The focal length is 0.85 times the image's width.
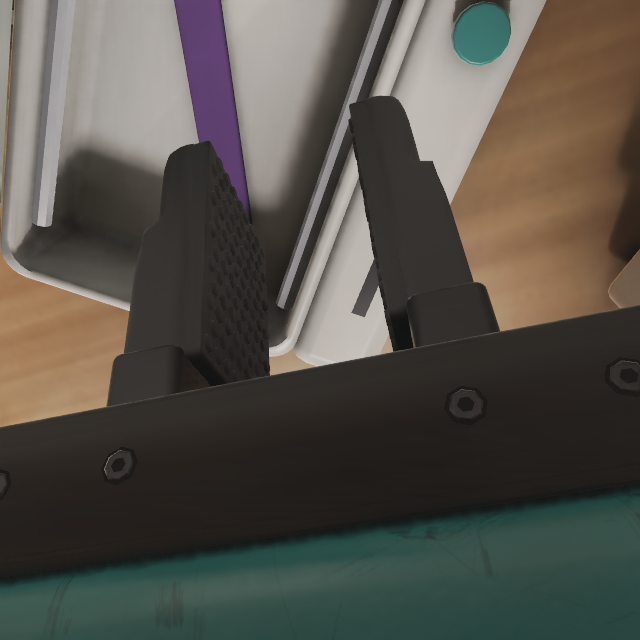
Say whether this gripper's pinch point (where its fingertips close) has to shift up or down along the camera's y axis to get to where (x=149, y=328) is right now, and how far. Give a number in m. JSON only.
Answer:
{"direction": "down", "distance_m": 0.032}

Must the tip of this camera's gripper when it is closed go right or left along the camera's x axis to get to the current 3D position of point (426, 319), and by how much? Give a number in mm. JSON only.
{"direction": "right", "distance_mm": 19}

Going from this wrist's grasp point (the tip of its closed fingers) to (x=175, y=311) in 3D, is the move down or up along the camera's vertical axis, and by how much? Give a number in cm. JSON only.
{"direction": "down", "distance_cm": 2.9}

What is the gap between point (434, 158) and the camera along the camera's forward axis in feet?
0.65

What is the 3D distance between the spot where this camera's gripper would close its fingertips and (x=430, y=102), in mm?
87

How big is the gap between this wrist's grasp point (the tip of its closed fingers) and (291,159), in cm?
12.9

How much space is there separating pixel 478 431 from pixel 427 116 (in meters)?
0.16

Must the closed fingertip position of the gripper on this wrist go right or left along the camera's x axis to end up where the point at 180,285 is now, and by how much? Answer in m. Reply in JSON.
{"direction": "left", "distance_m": 0.019}

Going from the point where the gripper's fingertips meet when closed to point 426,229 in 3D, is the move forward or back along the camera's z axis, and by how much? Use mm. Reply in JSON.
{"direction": "back", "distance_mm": 41}

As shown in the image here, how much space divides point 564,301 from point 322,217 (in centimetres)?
14.3

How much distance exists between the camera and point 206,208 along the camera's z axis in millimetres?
103

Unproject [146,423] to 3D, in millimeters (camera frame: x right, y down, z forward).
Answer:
(-23, 13, 72)

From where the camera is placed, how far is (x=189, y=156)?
0.365 feet

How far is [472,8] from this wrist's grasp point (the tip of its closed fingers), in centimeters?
9.3

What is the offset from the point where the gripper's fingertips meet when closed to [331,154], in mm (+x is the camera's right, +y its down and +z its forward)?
(9, -33, 84)

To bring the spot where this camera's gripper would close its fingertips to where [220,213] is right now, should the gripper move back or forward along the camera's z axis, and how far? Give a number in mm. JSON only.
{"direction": "back", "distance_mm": 18}

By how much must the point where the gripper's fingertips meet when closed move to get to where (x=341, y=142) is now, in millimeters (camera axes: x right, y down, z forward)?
(13, -37, 80)

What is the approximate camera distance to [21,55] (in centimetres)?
19.2

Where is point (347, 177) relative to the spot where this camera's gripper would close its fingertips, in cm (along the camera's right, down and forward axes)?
(1.5, -2.2, 7.6)

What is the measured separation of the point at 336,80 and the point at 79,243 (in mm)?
141
